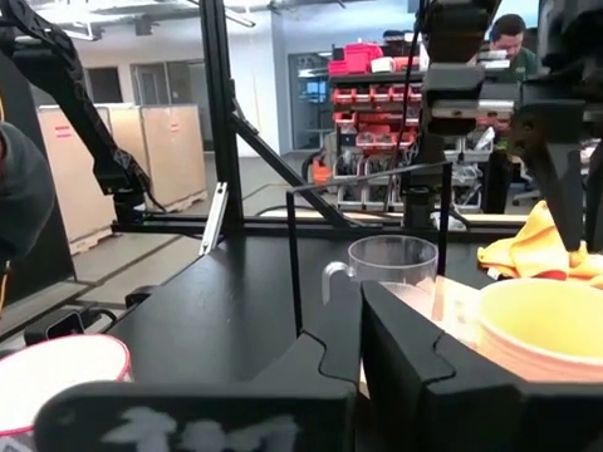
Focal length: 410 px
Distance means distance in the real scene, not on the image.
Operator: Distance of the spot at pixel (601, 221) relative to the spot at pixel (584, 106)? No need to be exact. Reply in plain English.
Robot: I get 6 cm.
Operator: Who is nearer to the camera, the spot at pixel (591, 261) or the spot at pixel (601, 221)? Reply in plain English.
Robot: Closer: the spot at pixel (601, 221)
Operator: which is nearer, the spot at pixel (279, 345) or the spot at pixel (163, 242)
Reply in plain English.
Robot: I'd say the spot at pixel (279, 345).
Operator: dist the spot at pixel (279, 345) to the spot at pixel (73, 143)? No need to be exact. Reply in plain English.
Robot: That's roughly 306 cm.
